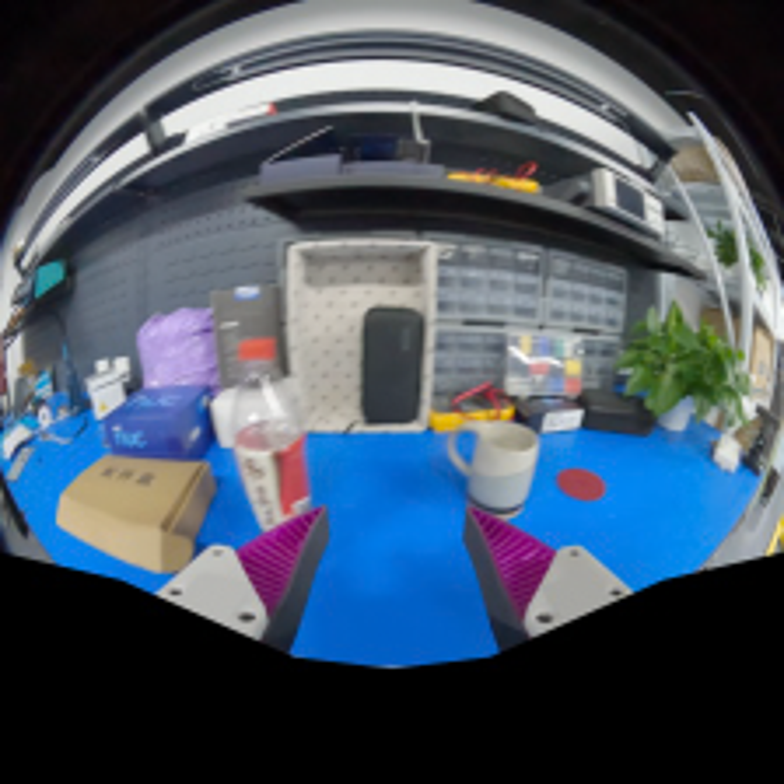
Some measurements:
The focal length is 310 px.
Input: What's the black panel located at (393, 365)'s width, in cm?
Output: 10.5 centimetres
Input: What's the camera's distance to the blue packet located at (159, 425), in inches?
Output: 14.4 inches
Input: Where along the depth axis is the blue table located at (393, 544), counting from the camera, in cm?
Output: 31.4 centimetres
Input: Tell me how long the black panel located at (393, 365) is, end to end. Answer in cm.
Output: 20.6 centimetres
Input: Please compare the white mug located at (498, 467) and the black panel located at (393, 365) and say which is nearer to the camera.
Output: the white mug
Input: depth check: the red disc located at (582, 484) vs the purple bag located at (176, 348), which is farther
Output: the purple bag
